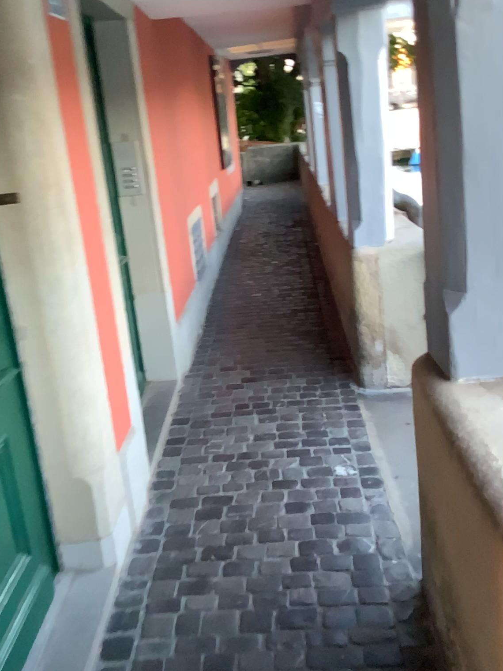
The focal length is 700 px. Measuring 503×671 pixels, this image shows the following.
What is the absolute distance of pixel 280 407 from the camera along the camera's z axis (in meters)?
3.59

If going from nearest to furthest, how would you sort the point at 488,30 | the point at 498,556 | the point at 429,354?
1. the point at 498,556
2. the point at 488,30
3. the point at 429,354

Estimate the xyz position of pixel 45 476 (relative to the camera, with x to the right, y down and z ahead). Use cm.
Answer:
(-66, 45, 225)

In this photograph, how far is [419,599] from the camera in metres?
2.13

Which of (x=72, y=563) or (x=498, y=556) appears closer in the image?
(x=498, y=556)

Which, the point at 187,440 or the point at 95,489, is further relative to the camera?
the point at 187,440

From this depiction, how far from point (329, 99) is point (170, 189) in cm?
119

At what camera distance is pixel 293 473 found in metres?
2.92

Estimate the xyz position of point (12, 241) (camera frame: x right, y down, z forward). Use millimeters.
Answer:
(-700, -274, 2029)

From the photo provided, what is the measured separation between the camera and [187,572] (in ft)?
7.66

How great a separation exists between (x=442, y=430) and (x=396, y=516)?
3.44 feet

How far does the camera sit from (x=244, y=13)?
3888 millimetres

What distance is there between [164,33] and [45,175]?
236 centimetres

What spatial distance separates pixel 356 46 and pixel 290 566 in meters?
2.30

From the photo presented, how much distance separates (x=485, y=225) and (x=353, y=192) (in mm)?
1868

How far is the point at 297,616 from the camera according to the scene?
6.87ft

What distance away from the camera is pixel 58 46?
2186 mm

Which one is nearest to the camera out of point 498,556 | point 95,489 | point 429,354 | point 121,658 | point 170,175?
point 498,556

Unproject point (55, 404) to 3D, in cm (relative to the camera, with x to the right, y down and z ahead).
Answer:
(-62, 22, 221)

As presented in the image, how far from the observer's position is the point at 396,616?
207cm

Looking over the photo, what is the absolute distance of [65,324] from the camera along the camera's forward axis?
2173 millimetres

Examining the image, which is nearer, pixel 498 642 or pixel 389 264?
pixel 498 642

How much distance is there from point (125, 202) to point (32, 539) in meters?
1.85
